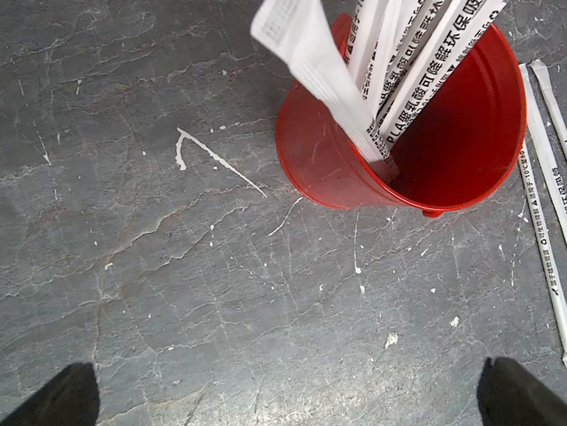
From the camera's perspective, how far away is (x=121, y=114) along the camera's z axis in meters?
0.246

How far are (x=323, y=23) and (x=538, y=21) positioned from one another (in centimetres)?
32.6

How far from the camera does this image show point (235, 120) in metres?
0.263

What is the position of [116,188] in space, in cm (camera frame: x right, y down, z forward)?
(-10.0, -1.6, 24.6)

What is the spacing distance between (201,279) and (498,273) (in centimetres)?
22.1

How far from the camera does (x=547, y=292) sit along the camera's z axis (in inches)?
12.78

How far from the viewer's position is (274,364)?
10.68 inches

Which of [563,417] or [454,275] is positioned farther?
[454,275]

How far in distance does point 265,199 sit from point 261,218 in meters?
0.012

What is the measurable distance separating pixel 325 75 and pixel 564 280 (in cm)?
31.3

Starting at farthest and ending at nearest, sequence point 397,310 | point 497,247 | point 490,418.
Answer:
point 497,247
point 397,310
point 490,418

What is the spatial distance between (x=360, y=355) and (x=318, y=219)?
0.090 m

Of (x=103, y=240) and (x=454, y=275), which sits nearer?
(x=103, y=240)

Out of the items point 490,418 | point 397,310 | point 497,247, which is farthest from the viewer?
point 497,247

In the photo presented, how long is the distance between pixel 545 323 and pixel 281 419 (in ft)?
0.705

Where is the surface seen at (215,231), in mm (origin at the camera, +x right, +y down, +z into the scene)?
(-43, 9, 261)

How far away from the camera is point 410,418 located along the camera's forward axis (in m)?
0.295

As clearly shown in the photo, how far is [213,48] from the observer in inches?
10.20

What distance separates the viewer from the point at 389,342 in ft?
0.956

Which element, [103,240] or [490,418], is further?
[103,240]

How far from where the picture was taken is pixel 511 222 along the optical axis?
31.7 centimetres

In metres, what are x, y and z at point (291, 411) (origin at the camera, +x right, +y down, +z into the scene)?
(0.006, 0.115, 0.274)

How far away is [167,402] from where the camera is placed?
25.6 centimetres
